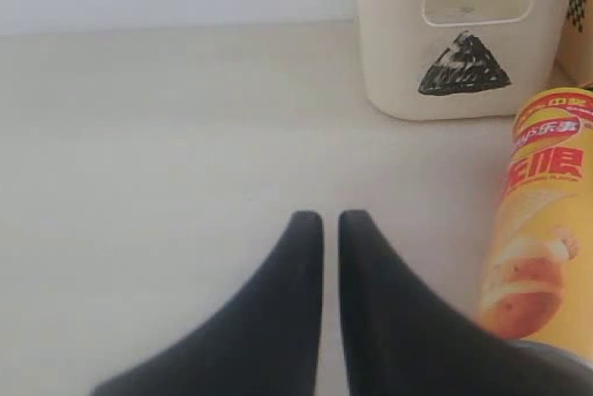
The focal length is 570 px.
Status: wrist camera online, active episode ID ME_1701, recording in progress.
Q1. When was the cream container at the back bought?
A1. I can't tell from a photo when it was bought.

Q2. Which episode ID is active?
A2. The active episode ID is ME_1701.

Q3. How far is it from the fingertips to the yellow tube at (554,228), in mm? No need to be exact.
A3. Approximately 185mm.

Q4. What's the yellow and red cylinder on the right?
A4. It looks like a can of Lay's potato chips.

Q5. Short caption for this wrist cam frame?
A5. Gripper over a mostly clear pale tabletop

